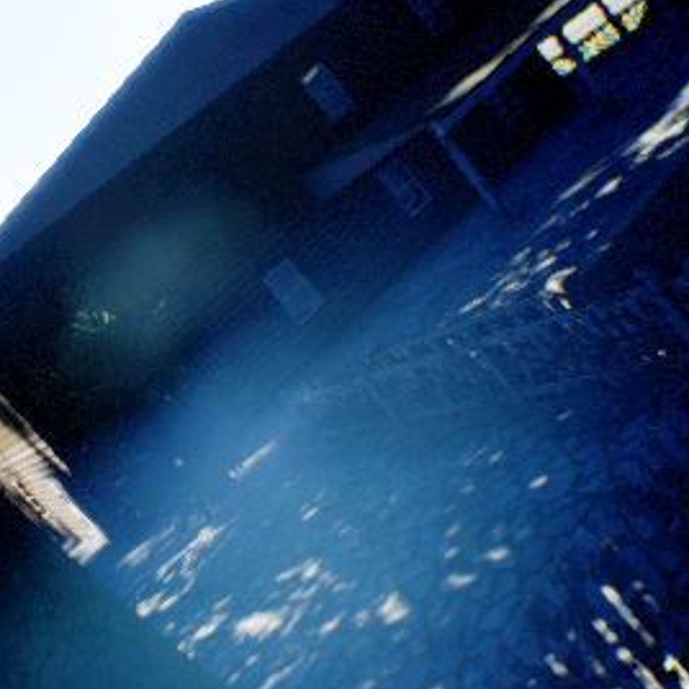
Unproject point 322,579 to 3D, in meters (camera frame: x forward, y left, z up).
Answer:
(10.31, 0.32, -2.92)

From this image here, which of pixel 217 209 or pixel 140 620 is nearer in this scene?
pixel 140 620

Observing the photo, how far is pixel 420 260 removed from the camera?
23854 millimetres

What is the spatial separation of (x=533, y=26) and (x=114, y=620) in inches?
828

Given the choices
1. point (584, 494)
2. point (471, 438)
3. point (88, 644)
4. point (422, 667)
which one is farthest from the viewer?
point (471, 438)

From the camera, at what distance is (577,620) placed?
201 inches

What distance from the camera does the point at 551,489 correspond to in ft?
28.6

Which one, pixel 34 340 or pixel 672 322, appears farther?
pixel 34 340

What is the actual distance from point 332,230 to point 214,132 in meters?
4.17

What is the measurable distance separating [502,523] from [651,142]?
11436 millimetres

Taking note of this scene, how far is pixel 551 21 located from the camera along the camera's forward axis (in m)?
21.2

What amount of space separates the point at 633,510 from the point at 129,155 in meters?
17.6

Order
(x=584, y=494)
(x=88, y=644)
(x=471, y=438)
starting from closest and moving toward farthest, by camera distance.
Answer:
(x=88, y=644) < (x=584, y=494) < (x=471, y=438)

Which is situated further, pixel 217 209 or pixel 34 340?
pixel 217 209

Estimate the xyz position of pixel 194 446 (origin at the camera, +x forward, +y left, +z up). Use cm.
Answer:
(1544, 291, -194)

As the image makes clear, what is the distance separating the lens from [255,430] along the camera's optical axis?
19.8 metres

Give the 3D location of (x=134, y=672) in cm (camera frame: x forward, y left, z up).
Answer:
(259, 69, -108)

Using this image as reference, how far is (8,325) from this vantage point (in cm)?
1798

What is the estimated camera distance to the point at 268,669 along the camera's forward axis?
920 centimetres

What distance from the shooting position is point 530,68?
28.1 meters

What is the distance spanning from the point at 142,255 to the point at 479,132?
11.7 metres

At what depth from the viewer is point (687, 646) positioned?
18.2 feet

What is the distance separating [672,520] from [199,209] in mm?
17140
